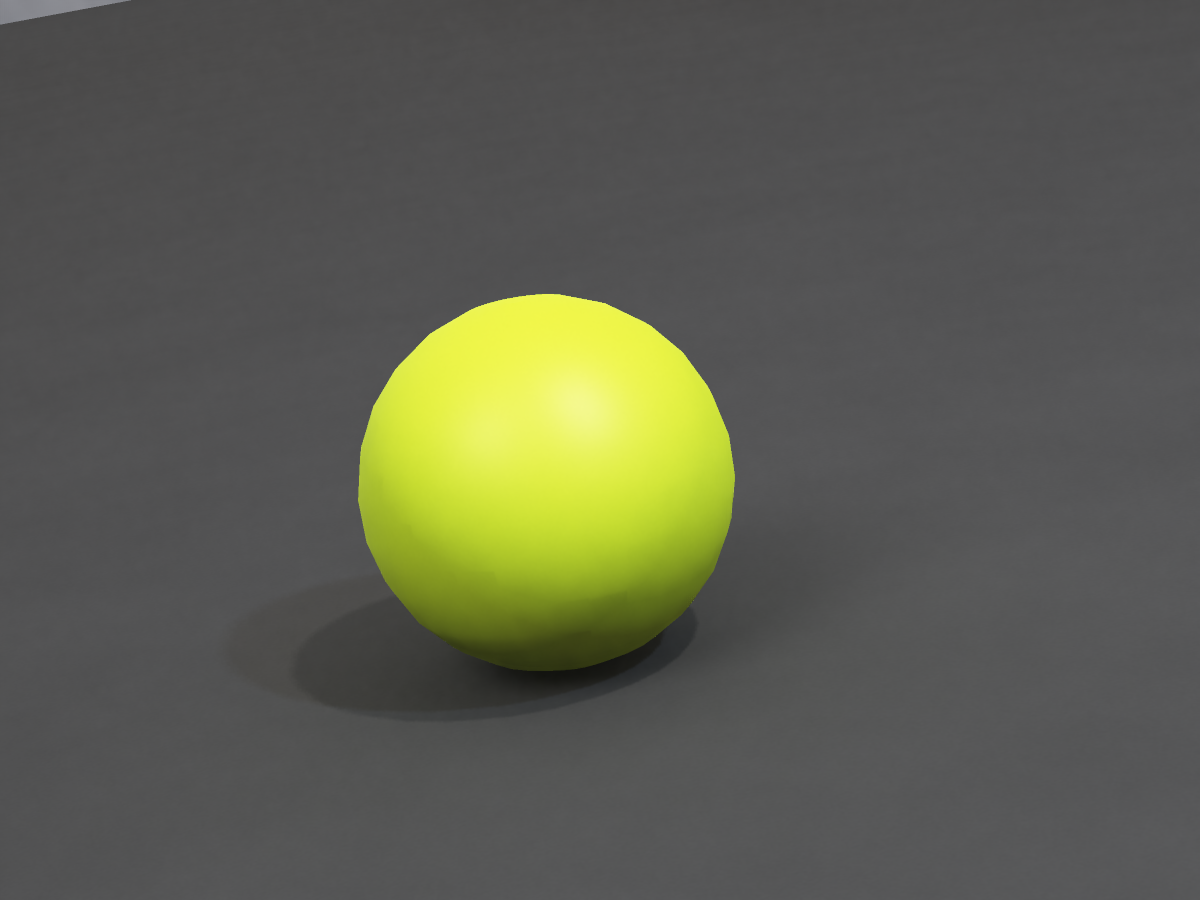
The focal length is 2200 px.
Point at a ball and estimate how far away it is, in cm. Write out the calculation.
Pixel: (546, 483)
Endpoints: (546, 294), (546, 670)
Size in the image = 670 − 294 = 376 px
True size ≈ 6.5 cm
Depth = focal length × true size ÷ size in the image = 2200 × 6.5 ÷ 376 = 38.0 cm
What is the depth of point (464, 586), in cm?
36.5
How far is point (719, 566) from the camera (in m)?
0.435
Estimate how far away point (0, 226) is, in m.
1.094
